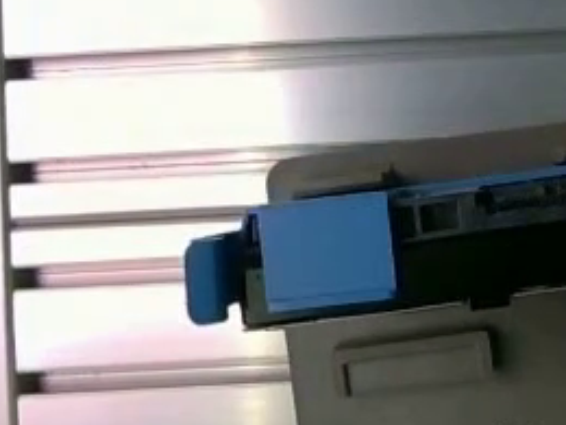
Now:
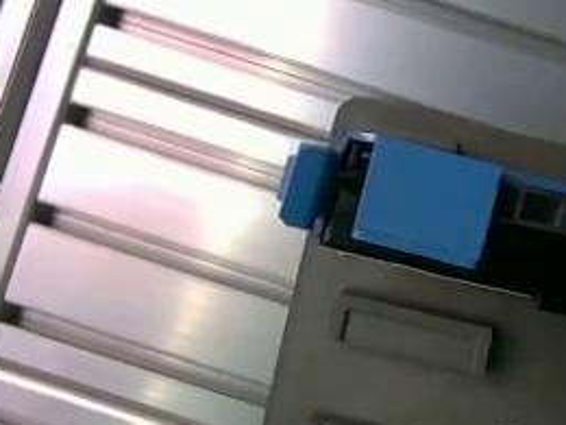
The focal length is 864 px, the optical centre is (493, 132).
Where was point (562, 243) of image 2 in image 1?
[471, 241]
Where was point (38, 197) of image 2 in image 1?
[17, 368]
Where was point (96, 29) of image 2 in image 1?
[12, 189]
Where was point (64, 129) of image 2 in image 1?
[17, 296]
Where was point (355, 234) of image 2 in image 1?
[272, 307]
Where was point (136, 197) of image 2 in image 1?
[110, 333]
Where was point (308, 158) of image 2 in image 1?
[195, 252]
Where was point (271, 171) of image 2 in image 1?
hidden
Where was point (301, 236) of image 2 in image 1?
hidden
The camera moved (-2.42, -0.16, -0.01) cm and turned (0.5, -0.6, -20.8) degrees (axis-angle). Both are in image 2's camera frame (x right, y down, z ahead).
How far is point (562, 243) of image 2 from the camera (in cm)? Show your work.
In image 1: (471, 241)
Lens distortion: small
Corrected for the turn = (471, 241) rotated by (-0.5, 0.6, 20.8) degrees = (441, 235)
Disparity in x = 441 − 562 = -121 px
Pixels from centre = 441 − 493 = -52 px
Depth = (focal length × move right − pixels from centre × move ahead) ÷ disparity = (864 × (-2.42) − (-52) × (-0.01)) ÷ (-121) = (-2090.88 − 0.52) ÷ (-121) = -2091.4 ÷ (-121) = 17.3 cm
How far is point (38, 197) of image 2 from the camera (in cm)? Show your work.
In image 1: (17, 368)
Lens distortion: small
Corrected for the turn = (17, 368) rotated by (-0.5, 0.6, 20.8) degrees = (-26, 192)
Disparity in x = -26 − 38 = -64 px
Pixels from centre = -26 − 493 = -519 px
Depth = (focal length × move right − pixels from centre × move ahead) ÷ disparity = (864 × (-2.42) − (-519) × (-0.01)) ÷ (-64) = (-2090.88 − 5.19) ÷ (-64) = -2096.07 ÷ (-64) = 32.8 cm
